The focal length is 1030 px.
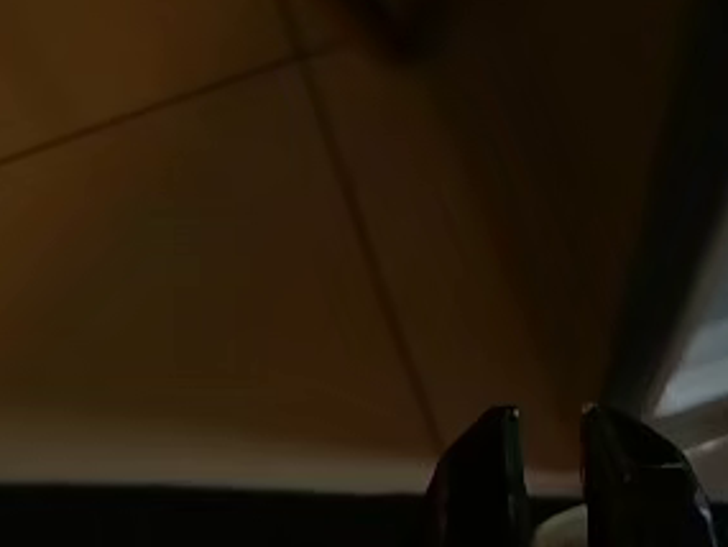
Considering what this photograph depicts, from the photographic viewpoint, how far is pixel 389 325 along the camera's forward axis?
0.617 meters

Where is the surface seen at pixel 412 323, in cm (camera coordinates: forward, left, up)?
(61.4, -3.0, -3.0)

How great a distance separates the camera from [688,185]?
0.247 metres

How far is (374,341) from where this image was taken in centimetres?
61.5

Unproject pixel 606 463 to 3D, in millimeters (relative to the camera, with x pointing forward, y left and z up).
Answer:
(88, -21, -17)

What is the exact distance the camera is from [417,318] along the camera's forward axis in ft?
2.015

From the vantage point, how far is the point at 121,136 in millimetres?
724

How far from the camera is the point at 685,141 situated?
0.231m

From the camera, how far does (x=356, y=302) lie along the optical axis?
2.064 ft

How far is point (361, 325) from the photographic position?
62.1cm

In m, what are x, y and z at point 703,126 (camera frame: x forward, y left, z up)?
(0.217, -0.073, 0.032)

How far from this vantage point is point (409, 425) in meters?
0.588
